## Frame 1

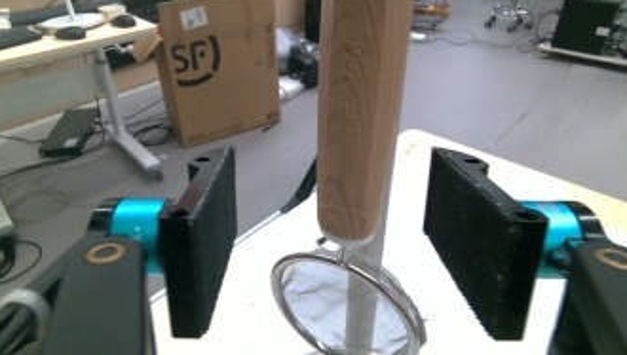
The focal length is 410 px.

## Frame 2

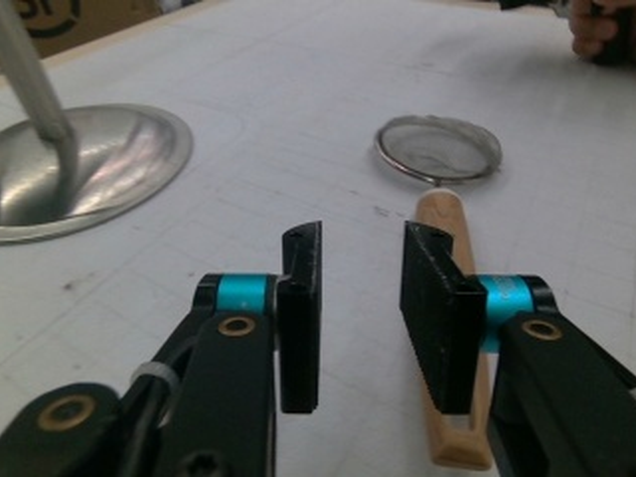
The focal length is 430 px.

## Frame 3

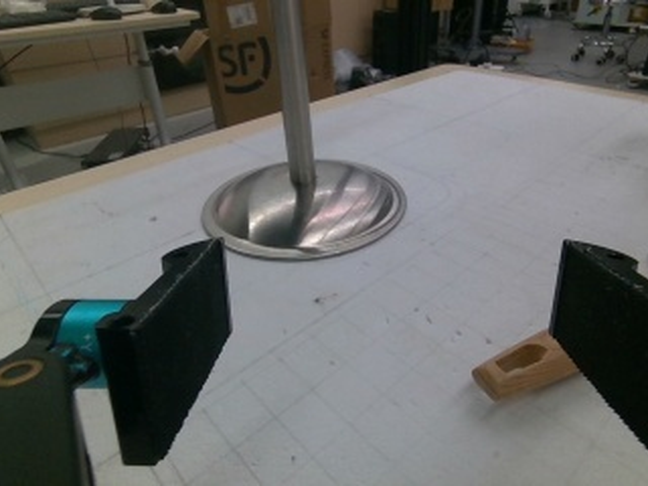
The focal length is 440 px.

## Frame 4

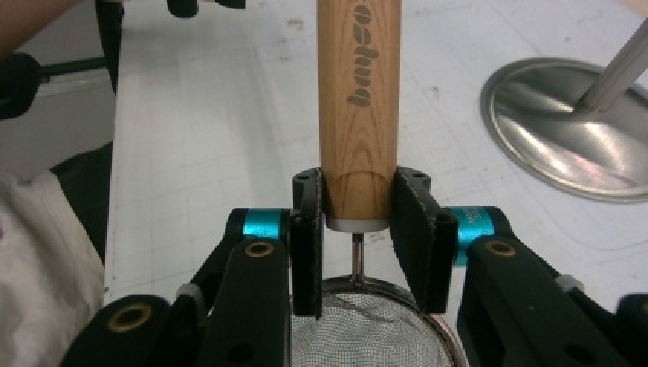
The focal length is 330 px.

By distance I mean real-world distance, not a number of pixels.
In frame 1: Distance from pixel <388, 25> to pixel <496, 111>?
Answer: The distance is about 2.43 m.
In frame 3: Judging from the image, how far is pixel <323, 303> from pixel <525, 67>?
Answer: I get 3.62 m.
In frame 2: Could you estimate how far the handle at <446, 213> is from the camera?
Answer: Approximately 0.19 m.
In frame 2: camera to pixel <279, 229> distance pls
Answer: I'd say 0.21 m.
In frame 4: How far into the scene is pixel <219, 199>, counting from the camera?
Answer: I'd estimate 0.22 m.
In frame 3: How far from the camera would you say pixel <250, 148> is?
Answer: Somewhere near 0.43 m.
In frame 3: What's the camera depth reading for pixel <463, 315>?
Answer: Around 0.22 m.
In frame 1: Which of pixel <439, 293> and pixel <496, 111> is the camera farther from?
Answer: Pixel <496, 111>, I'd say.
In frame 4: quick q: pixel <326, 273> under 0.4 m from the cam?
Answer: yes
